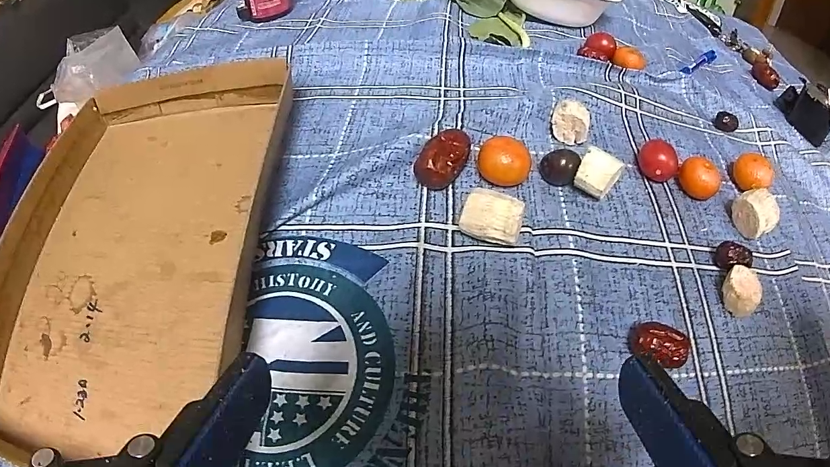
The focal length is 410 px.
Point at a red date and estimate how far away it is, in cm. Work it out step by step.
Location: (442, 159)
Edges: (423, 147), (462, 169)
Apparent span = √((462 − 423)² + (169 − 147)²) = 45 px
True span ≈ 2.7 cm
Depth = focal length × true span / apparent span = 410 × 2.7 / 45 = 24.6 cm
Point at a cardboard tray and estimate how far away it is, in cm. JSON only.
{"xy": [106, 317], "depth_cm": 17.5}
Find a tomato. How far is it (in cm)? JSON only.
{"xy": [658, 162], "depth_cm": 25.5}
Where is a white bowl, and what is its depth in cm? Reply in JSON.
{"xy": [576, 1], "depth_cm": 36.6}
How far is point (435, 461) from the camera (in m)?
0.156
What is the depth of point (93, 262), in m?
0.194
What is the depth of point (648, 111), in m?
0.320
